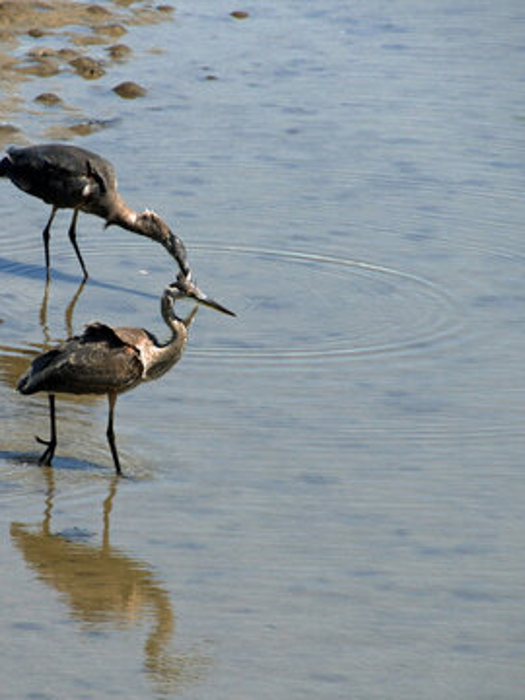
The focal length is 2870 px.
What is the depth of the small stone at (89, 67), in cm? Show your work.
Opposite edges: (70, 60), (102, 75)
Real size ≈ 37.2 cm
Size in pixels = √((102 − 70)² + (75 − 60)²) = 35 px
Depth = focal length × real size ÷ size in pixels = 2870 × 37.2 ÷ 35 = 3050.4 cm
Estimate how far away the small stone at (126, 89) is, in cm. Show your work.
Opposite edges: (111, 90), (146, 90)
Real size ≈ 35.2 cm
Size in pixels = 146 − 111 = 35 px
Depth = focal length × real size ÷ size in pixels = 2870 × 35.2 ÷ 35 = 2886.4 cm
